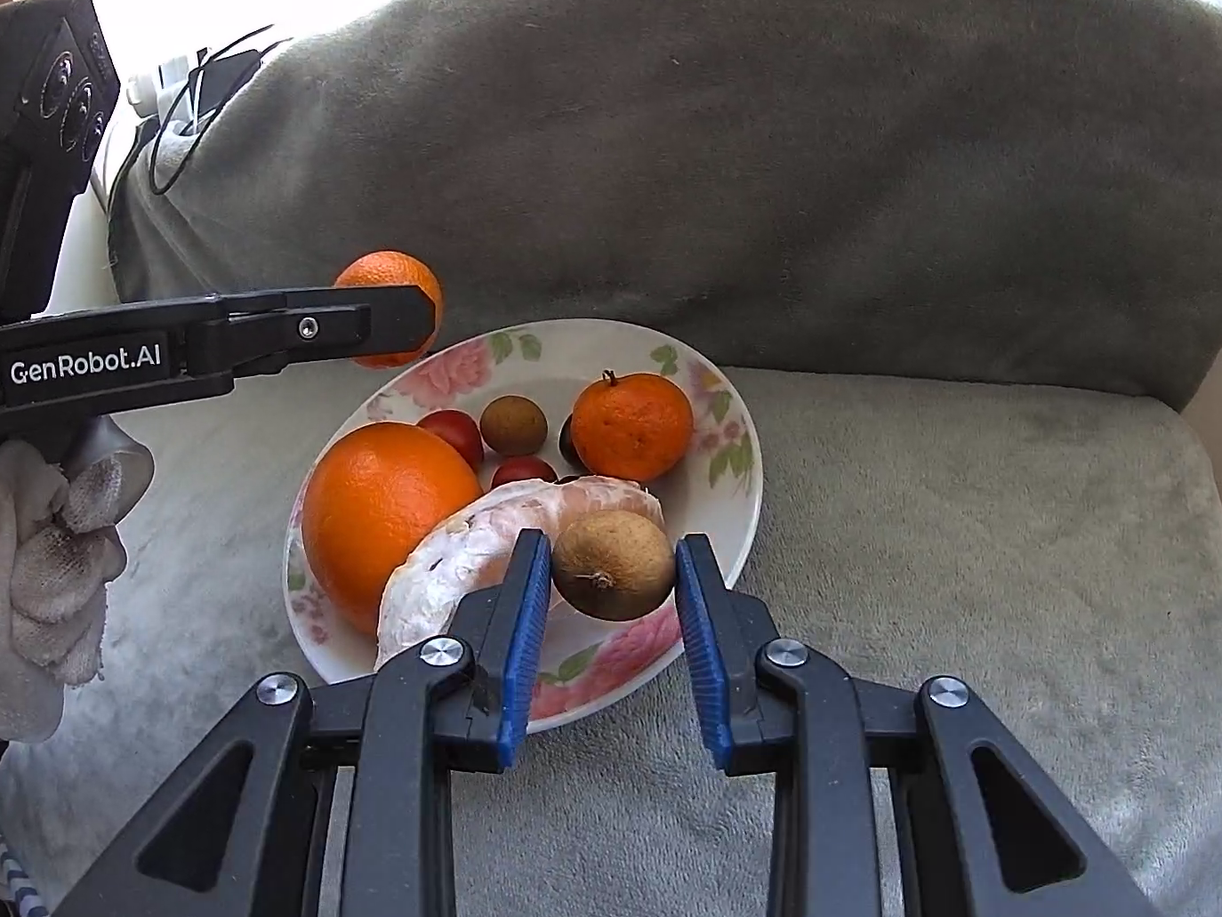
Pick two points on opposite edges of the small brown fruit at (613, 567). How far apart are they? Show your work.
Actual size ≈ 2.4 cm
Endpoints: (613, 510), (613, 620)
Apparent size = 620 − 510 = 110 px
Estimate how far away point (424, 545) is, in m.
0.132
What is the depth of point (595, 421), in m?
0.175
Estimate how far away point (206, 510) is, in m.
0.250
